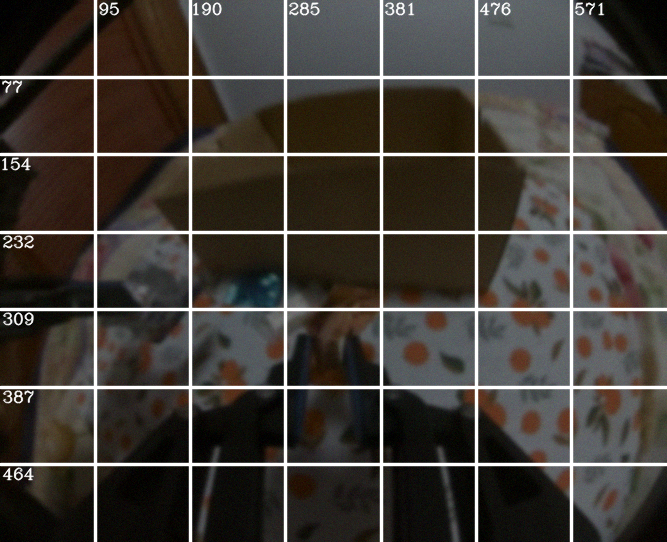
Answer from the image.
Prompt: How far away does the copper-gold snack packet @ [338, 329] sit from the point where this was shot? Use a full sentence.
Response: The copper-gold snack packet @ [338, 329] appears at a camera distance of 12.1 centimetres.

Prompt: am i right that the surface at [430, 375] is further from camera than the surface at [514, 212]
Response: yes

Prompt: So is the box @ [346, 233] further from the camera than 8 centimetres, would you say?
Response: yes

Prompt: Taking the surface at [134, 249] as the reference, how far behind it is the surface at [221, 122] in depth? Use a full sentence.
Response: How much farther the surface at [221, 122] is than the surface at [134, 249] from the camera: 118.2 centimetres.

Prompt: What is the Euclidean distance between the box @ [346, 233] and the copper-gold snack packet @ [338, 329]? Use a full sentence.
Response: A string stretched from the box @ [346, 233] to the copper-gold snack packet @ [338, 329] would measure 8.5 centimetres.

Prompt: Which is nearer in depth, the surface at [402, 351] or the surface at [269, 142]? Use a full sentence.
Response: Measured from the camera, the closer of the surface at [402, 351] and the surface at [269, 142] is the surface at [402, 351].

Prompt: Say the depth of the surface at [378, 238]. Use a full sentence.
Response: Looking through the camera, the surface at [378, 238] is about 18.0 centimetres away.

